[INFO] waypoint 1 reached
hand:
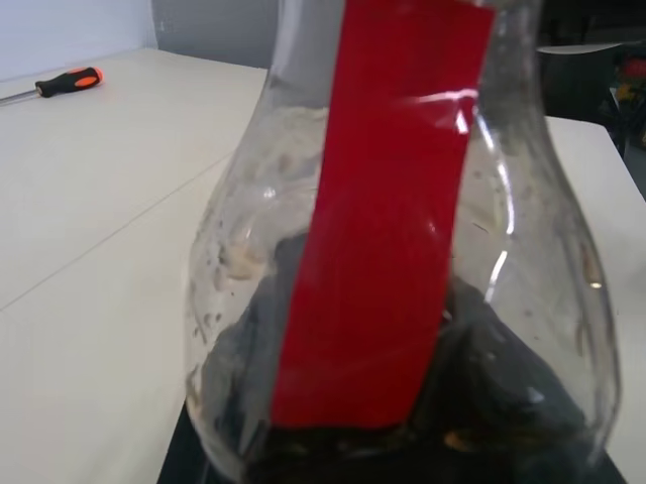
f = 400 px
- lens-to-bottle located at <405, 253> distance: 2.7 inches
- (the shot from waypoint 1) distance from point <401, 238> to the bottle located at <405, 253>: 0.1 inches
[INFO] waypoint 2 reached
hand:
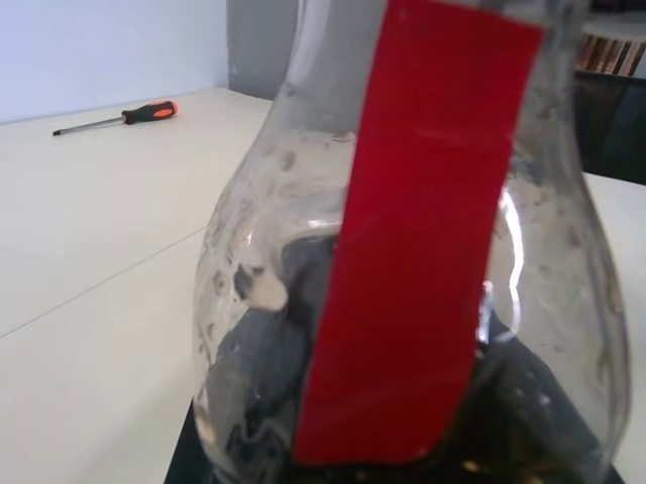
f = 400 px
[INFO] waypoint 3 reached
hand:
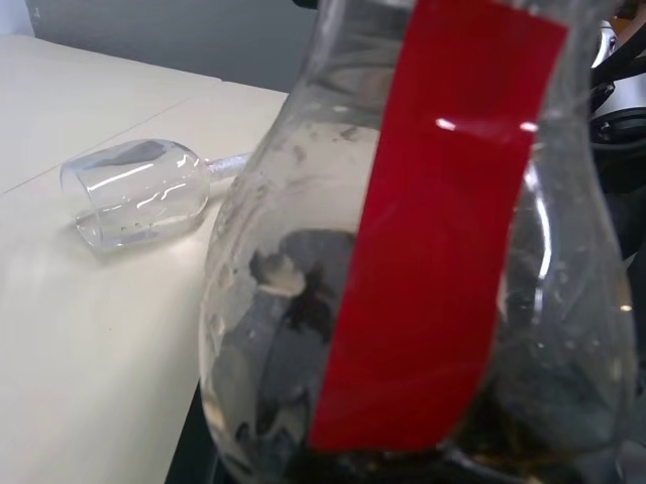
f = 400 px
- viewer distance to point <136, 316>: 9.0 inches
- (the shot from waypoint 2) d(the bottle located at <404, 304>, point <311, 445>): 1.1 inches
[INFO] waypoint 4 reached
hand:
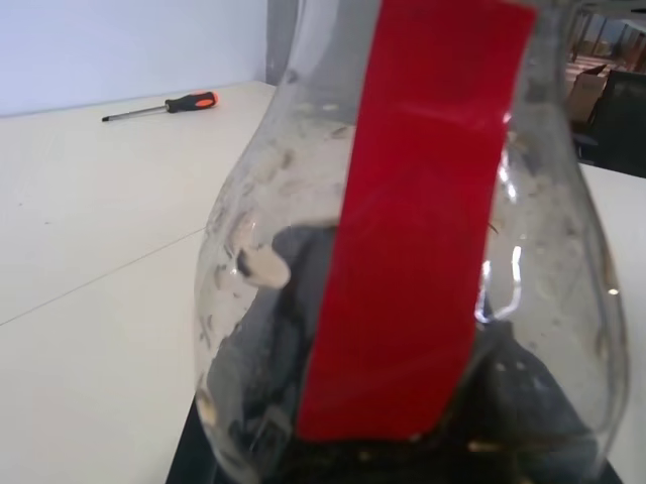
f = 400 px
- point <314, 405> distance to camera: 2.4 inches
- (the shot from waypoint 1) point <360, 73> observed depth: 2.9 inches
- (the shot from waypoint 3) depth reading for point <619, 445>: 3.8 inches
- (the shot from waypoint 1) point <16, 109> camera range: 19.2 inches
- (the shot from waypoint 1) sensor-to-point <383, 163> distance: 2.7 inches
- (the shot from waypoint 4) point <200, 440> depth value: 2.3 inches
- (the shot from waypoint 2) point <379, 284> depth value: 2.6 inches
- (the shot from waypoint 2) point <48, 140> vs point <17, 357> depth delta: 11.2 inches
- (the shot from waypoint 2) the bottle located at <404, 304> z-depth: 2.6 inches
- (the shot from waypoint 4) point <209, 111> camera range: 24.8 inches
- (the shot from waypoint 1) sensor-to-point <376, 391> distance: 2.6 inches
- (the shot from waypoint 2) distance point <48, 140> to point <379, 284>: 23.0 inches
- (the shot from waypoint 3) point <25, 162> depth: 13.9 inches
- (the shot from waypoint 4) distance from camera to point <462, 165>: 2.5 inches
